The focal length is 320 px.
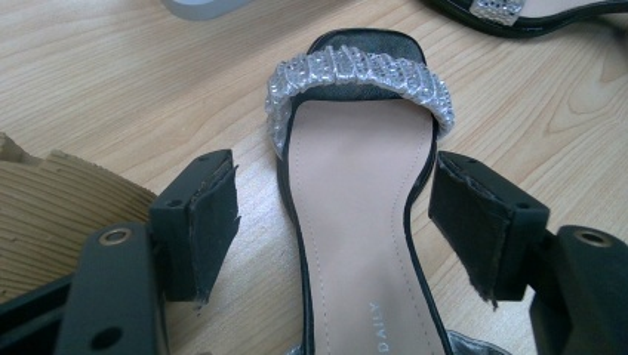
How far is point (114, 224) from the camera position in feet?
0.266

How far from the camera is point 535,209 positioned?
2.77 inches

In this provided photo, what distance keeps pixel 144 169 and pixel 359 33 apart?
14.4 cm

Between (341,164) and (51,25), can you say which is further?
(51,25)

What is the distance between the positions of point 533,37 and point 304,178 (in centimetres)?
21.4

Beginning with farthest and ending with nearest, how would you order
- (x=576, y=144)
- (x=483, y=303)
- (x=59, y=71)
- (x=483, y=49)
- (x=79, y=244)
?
(x=483, y=49) → (x=576, y=144) → (x=59, y=71) → (x=483, y=303) → (x=79, y=244)

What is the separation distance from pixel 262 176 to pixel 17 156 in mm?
103

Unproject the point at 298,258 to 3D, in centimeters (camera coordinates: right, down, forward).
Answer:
(-0.7, 4.0, 15.7)

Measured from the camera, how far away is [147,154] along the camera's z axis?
0.169 m

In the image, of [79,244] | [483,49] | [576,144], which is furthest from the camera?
[483,49]

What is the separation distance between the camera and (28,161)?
0.268 feet

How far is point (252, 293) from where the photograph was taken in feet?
0.488

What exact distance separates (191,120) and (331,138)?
0.079 metres

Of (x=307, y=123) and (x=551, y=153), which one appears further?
(x=551, y=153)

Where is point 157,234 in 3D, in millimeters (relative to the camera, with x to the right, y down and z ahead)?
(-34, 13, 71)

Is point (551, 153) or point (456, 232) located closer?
point (456, 232)

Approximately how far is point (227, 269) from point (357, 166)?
8.1cm

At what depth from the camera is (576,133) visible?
0.206 meters

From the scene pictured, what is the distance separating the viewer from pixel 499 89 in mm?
213

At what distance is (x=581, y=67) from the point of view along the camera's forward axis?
230 mm

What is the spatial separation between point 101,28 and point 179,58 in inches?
2.08

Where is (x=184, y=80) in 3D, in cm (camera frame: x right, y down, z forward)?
(-7.5, -5.7, 18.8)

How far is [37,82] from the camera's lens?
0.177 metres
